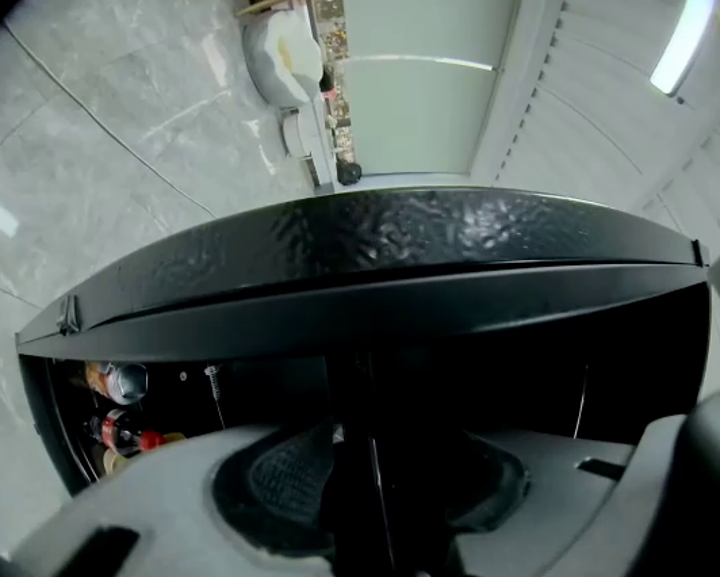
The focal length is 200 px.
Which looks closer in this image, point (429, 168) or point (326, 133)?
point (326, 133)

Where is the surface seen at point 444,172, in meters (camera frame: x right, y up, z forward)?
(1.337, 1.901, 2.975)

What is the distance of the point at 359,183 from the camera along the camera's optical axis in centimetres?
300.8

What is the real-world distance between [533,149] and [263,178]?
2.89 meters

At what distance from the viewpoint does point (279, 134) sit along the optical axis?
162.1cm

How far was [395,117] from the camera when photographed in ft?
7.27

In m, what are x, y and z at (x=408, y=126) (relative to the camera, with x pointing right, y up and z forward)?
(0.602, 2.153, 2.324)

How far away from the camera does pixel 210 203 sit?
2.542ft

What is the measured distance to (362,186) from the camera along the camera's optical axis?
298.4 cm

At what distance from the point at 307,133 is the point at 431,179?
199.0 centimetres

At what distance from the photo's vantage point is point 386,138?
2.51 meters

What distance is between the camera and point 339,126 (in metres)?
2.30

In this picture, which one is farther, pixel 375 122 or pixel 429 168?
pixel 429 168

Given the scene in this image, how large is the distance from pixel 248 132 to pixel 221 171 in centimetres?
50.5

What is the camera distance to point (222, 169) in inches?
33.90

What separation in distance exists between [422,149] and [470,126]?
2.433ft

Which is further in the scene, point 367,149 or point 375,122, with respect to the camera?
point 367,149

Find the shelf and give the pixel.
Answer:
(371, 417)
